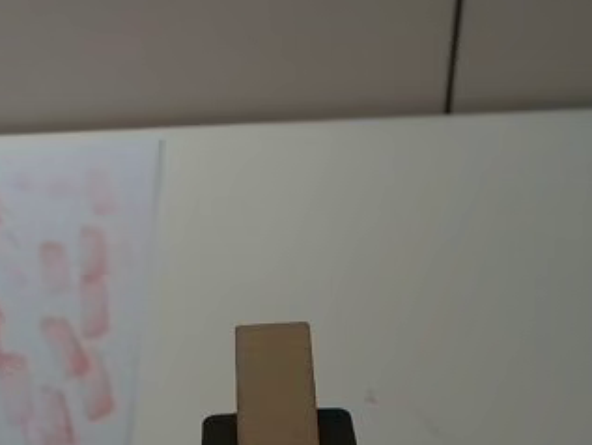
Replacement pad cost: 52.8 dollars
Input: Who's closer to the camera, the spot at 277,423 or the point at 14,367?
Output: spot at 277,423
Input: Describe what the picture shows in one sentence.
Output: A tan block with a black piece on either side of it is seen above a pale surface, with a white sheet covered in reddish marks on the left.
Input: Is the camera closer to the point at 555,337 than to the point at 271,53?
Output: yes
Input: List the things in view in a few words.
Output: tan block, black gripper parts, marked white sheet, pale surface
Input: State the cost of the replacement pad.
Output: 52.8 dollars
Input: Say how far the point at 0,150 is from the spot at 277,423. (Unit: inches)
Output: 14.1
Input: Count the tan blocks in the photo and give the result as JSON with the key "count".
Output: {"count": 1}
